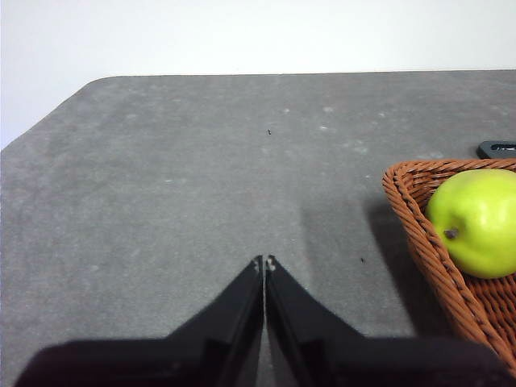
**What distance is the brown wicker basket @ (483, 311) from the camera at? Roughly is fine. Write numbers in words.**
nineteen centimetres

